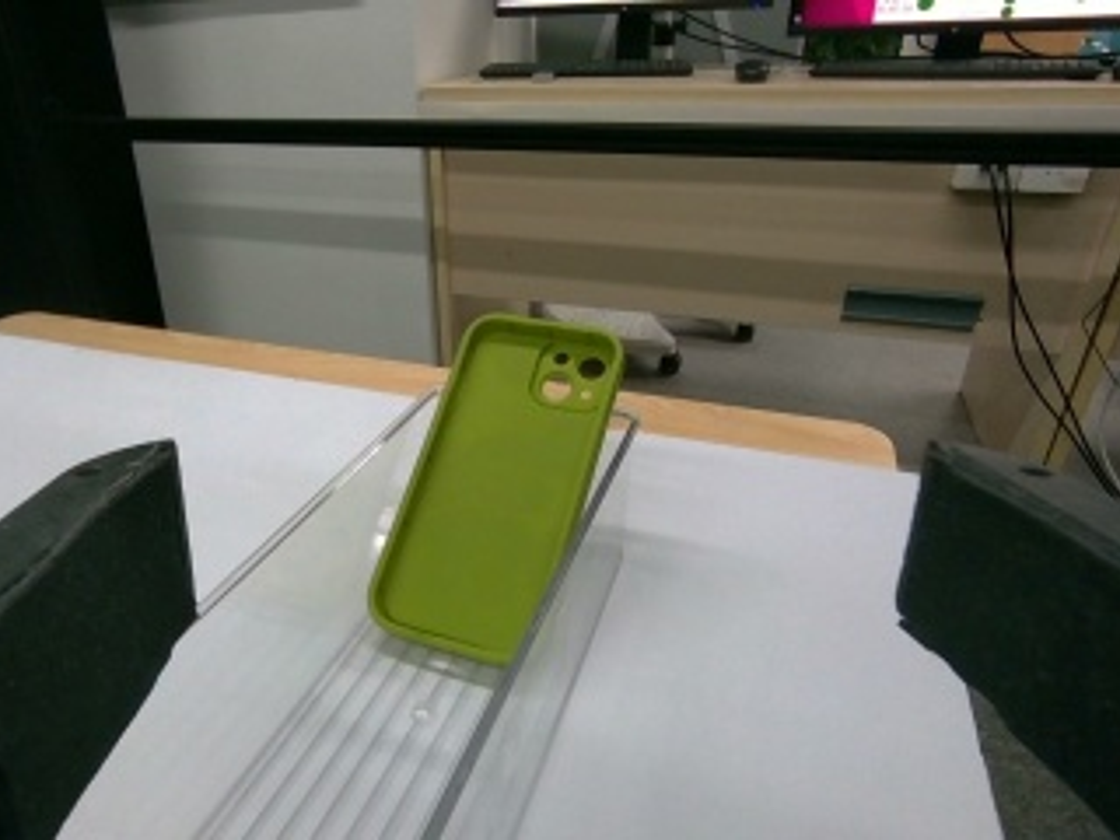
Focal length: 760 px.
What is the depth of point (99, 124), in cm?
142.1
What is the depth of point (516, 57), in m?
1.963
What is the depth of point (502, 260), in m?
1.589
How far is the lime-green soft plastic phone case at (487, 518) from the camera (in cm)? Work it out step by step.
True size ≈ 15.3 cm
Endpoints: (438, 647), (562, 323)
Size in the image = √((562 − 438)² + (647 − 323)²) = 347 px
Depth = focal length × true size ÷ size in the image = 760 × 15.3 ÷ 347 = 33.5 cm
